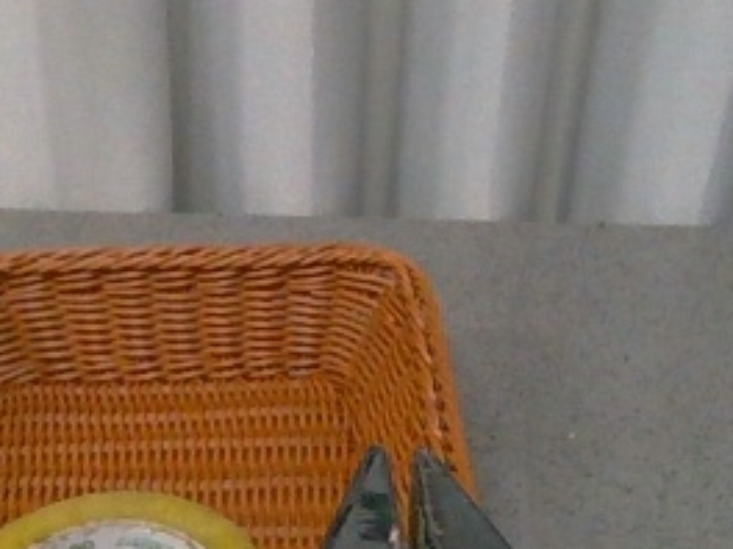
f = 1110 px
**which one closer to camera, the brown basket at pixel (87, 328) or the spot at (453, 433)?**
The spot at (453, 433).

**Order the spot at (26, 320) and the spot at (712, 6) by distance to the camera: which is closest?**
The spot at (26, 320).

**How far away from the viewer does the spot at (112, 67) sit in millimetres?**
Approximately 649mm.

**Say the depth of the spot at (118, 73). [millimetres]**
Approximately 651mm.

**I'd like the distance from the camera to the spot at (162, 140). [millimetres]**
Approximately 692mm.

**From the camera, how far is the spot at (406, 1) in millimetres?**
Approximately 668mm.

